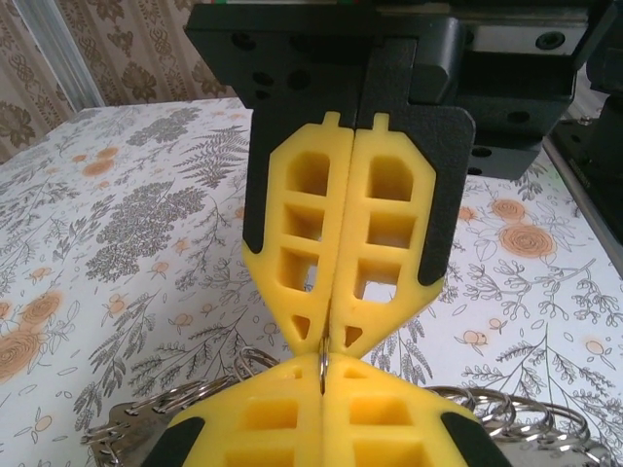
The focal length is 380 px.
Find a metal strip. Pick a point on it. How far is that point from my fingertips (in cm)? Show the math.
Where the fingertips would meet: pixel (322, 372), depth ≈ 9.4 cm
Metal strip: pixel (42, 17), depth ≈ 62.0 cm
Ahead = object depth − fingertip depth = 62.0 − 9.4 = 52.6 cm
Right of the fingertips ≈ -45.1 cm
Down from the fingertips ≈ -39.2 cm
Total distance = √(ahead² + right² + down²) = √(52.6² + (-45.1)² + (-39.2)²) = 79.6 cm
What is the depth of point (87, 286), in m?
0.321
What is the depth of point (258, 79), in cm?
11.3
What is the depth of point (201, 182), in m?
0.429
